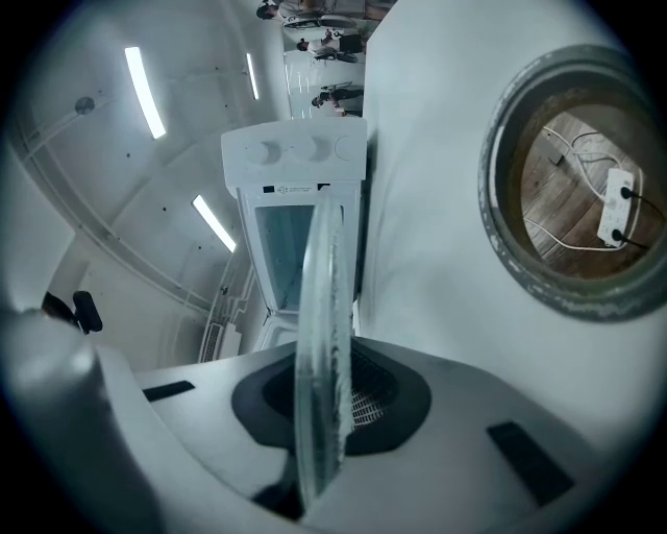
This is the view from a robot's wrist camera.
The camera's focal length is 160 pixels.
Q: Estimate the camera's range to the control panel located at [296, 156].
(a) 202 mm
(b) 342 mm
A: a
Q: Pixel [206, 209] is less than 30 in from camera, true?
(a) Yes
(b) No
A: b
